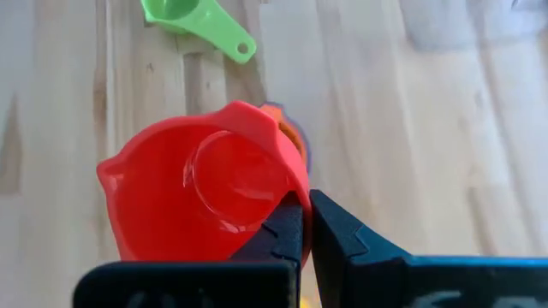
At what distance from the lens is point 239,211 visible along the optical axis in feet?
0.436

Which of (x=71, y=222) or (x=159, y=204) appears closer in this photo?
(x=159, y=204)

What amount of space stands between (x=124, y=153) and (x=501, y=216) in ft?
1.029

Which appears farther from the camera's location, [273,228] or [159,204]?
[159,204]

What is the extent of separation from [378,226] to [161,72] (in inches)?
10.93

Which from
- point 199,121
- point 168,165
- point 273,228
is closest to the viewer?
point 273,228

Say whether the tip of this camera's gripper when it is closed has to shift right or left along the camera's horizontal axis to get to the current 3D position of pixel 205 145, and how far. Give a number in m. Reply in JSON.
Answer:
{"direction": "left", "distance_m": 0.045}

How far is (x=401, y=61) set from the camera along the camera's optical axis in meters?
0.290

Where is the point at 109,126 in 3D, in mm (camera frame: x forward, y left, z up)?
(295, 183, 30)

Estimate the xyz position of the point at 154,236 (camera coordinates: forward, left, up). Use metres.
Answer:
(0.114, 0.052, -0.034)

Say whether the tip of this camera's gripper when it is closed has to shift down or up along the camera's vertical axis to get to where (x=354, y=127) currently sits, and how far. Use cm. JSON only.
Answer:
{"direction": "up", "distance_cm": 4.5}

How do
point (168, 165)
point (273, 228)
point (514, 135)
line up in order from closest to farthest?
point (273, 228)
point (168, 165)
point (514, 135)

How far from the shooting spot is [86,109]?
300mm

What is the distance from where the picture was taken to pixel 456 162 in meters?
0.269

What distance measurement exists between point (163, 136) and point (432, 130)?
0.856ft

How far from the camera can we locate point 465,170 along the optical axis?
0.877ft

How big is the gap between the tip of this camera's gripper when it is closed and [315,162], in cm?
17.0

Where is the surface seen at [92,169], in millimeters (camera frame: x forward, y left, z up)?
(288, 197, -16)

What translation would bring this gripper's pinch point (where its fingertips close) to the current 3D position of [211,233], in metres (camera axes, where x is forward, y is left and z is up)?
(0.019, 0.042, -0.018)

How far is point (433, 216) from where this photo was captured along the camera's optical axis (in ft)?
0.859

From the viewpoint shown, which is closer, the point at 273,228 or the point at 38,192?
the point at 273,228

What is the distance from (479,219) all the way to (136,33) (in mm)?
408

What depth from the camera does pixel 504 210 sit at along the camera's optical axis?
25.9 centimetres

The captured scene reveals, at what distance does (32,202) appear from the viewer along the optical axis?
0.935 ft

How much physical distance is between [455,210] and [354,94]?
0.487 feet

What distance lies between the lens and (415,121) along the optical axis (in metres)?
0.278

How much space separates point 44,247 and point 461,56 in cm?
47.1
